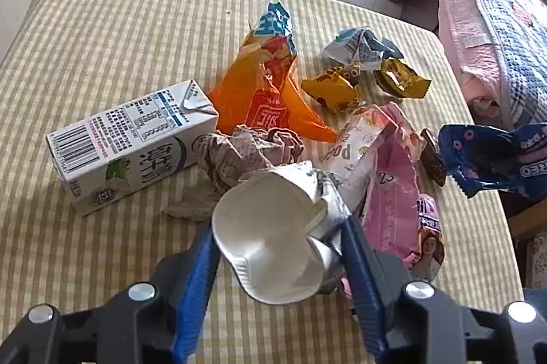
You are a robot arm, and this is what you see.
[request] Estimate the crushed white paper cup at pixel (279,241)'s real width, not how big it looks in the image. Measure in cm. Answer in JSON.
[reply] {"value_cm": 4.2}
[request] Distance of the crumpled paper ball at pixel (248,152) from the lens (cm)? Answer in JSON.
[reply] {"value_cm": 21.3}
